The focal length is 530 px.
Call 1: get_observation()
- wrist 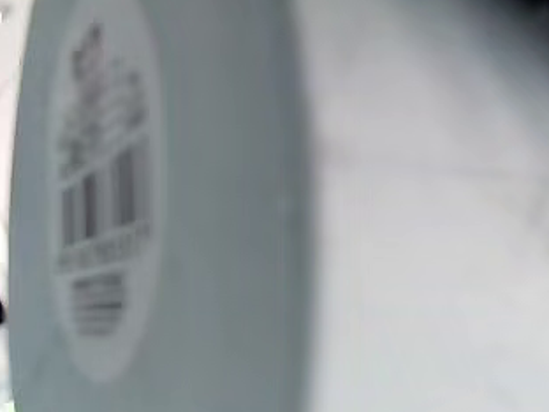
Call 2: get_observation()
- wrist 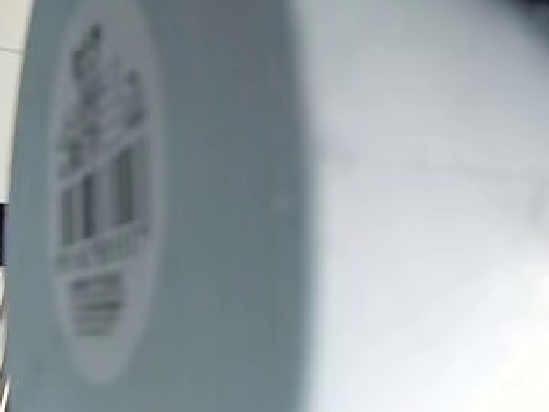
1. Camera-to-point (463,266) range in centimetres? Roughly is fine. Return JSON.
{"result_cm": 5}
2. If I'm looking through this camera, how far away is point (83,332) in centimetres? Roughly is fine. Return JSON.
{"result_cm": 8}
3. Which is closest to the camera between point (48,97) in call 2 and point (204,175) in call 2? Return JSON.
{"result": "point (204,175) in call 2"}
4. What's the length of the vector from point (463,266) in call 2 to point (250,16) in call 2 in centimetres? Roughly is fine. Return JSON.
{"result_cm": 3}
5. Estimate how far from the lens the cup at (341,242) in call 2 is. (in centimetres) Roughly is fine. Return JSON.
{"result_cm": 5}
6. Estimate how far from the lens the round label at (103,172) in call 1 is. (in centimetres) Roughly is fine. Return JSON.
{"result_cm": 7}
